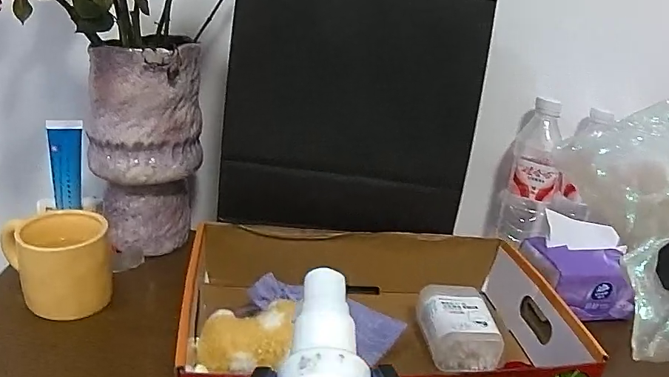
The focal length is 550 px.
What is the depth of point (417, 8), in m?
0.496
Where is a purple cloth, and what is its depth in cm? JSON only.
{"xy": [375, 327], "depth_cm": 50.2}
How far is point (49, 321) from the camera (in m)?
0.486
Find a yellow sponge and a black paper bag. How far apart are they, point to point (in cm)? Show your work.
Yellow sponge: at (249, 338), depth ≈ 42.0 cm
Black paper bag: at (353, 109), depth ≈ 53.9 cm
Offset across the image ≈ 22.4 cm
Depth offset = 53.9 - 42.0 = 11.9 cm
Total distance = √(offset across the image² + depth offset²) = √(22.4² + 11.9²) = 25.4 cm
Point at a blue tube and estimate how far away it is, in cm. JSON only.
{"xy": [66, 164], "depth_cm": 59.2}
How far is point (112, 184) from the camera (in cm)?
59.7
